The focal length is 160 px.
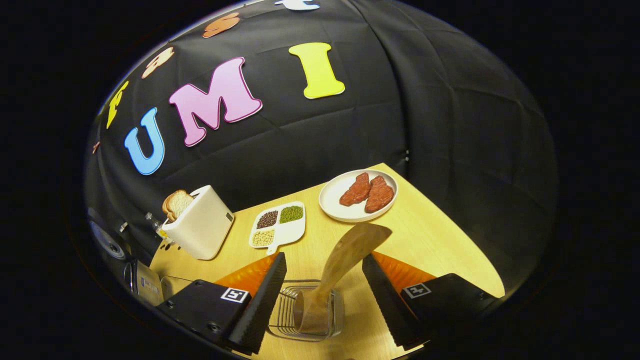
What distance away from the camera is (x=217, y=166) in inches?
21.13

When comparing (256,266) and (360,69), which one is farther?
(360,69)

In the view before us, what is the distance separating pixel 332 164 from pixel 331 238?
38.7 cm

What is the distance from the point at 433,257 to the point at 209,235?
52.6cm

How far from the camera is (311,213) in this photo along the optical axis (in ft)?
1.368

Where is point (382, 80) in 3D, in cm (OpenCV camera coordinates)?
(27.4, -51.4, 51.5)

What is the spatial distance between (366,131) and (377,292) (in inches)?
25.24

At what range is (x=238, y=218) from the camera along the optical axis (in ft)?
1.671

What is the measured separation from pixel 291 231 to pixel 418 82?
770mm

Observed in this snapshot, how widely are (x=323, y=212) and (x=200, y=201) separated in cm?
35.1

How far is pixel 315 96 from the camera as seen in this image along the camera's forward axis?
503 mm

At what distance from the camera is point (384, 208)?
30.9 cm

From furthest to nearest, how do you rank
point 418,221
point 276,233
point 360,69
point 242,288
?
point 360,69
point 276,233
point 418,221
point 242,288

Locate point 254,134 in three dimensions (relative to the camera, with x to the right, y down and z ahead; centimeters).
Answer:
(-23.4, -20.3, 51.8)

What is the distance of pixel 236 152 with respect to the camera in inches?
20.90

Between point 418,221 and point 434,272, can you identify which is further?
point 418,221

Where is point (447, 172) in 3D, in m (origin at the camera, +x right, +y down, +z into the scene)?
(0.540, -0.057, 0.519)

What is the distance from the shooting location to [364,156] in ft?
2.157

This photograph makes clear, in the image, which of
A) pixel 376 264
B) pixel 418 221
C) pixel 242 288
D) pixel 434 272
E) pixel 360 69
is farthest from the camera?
pixel 360 69

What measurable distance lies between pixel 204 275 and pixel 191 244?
4.32 inches

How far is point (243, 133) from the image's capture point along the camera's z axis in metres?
0.507

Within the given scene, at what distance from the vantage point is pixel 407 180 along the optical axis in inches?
29.63

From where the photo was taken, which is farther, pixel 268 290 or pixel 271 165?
pixel 271 165
